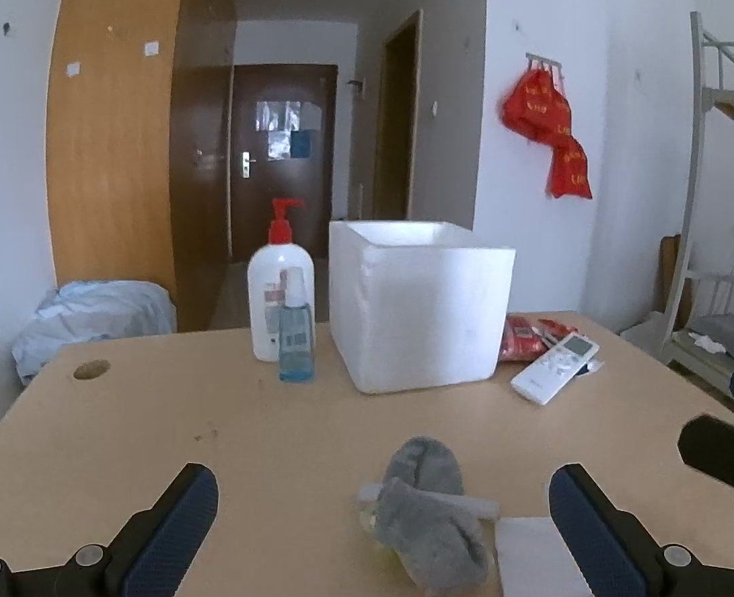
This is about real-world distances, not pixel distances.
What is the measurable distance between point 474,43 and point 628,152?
989 millimetres

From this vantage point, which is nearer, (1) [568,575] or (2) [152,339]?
(1) [568,575]

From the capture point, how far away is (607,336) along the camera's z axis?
628 millimetres

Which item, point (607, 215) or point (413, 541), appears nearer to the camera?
point (413, 541)

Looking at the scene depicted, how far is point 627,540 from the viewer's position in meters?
0.06

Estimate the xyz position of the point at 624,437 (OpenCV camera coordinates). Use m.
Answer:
(0.275, 0.141, 0.362)

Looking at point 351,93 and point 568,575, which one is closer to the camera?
point 568,575

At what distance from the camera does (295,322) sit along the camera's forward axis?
0.45 meters

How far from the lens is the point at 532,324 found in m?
0.60

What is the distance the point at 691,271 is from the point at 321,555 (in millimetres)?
1778

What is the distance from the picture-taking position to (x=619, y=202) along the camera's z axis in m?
1.87

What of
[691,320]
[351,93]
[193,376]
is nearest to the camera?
[193,376]

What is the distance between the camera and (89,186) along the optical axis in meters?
1.39

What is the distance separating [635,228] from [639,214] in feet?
0.28

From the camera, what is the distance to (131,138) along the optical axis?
4.535 feet

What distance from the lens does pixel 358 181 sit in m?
3.67

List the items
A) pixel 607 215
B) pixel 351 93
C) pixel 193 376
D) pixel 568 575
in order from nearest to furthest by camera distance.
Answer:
pixel 568 575
pixel 193 376
pixel 607 215
pixel 351 93

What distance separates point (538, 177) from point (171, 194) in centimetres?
158.5

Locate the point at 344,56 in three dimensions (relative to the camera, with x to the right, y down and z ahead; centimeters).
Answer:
(-23.9, -244.5, 365.1)

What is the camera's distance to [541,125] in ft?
5.00

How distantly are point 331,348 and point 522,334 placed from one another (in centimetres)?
25.8

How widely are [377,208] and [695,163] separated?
7.481 feet

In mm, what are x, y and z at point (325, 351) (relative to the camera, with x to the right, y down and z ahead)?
(-55, 70, 543)
